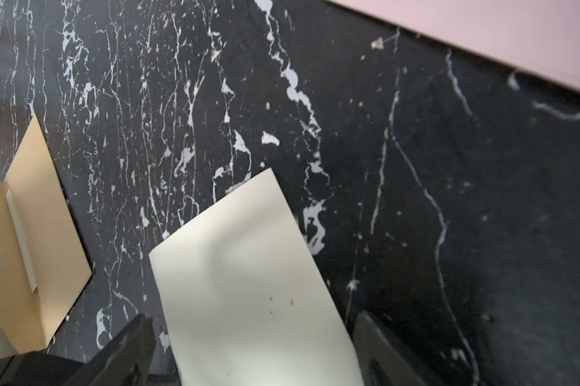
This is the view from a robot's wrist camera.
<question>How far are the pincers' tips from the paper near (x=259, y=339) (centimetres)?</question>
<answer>3 cm</answer>
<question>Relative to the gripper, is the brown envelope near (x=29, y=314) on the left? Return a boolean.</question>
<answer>True</answer>
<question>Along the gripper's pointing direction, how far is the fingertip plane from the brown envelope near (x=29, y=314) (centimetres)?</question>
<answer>10 cm</answer>
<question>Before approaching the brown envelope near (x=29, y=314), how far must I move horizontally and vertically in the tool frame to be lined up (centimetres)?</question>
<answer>23 cm to the left, then 13 cm down</answer>
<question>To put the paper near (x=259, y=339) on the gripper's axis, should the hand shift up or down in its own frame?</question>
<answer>Down</answer>
